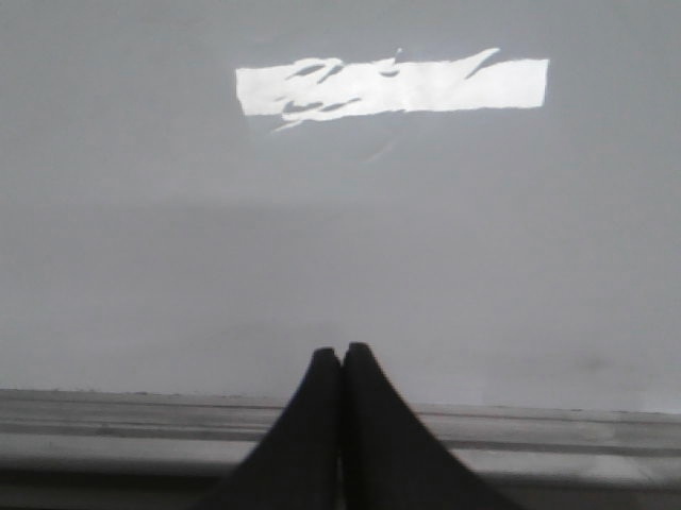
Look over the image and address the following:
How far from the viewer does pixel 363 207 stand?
163mm

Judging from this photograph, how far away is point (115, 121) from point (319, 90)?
0.065 meters

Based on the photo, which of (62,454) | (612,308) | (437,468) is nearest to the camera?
(437,468)

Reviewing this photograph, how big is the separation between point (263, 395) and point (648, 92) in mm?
153

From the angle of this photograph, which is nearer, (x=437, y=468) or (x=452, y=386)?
(x=437, y=468)

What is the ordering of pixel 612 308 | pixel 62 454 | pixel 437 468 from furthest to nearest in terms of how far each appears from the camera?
pixel 612 308, pixel 62 454, pixel 437 468

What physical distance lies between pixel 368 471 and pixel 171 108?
13.5 centimetres

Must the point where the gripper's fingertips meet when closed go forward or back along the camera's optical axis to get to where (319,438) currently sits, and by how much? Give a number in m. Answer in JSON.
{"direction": "back", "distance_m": 0.039}

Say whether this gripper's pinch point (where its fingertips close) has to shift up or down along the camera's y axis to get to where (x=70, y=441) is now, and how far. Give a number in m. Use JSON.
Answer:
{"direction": "down", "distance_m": 0.021}

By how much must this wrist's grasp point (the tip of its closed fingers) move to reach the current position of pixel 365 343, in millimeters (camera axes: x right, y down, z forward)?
(6, -2, 40)

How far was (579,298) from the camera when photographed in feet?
0.524

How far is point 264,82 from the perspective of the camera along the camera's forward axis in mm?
168

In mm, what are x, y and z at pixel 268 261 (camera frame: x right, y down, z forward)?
(-23, 6, 160)

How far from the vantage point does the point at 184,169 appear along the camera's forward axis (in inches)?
6.46

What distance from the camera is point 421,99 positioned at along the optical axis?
16.7 cm

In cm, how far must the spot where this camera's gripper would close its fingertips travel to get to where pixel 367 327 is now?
4.1

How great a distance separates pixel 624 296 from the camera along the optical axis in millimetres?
160

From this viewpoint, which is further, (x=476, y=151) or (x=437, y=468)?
(x=476, y=151)

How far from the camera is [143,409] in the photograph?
5.73 inches

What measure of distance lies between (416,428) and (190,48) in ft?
0.466

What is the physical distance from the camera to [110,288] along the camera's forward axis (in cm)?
15.8

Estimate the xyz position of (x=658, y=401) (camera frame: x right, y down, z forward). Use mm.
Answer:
(93, 47, 156)

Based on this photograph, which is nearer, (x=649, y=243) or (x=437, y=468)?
(x=437, y=468)

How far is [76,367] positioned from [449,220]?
11.9 cm

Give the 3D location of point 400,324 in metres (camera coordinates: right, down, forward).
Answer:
(0.017, 0.024, 0.158)

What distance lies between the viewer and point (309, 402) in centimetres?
8.9

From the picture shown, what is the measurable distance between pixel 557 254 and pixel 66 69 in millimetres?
166
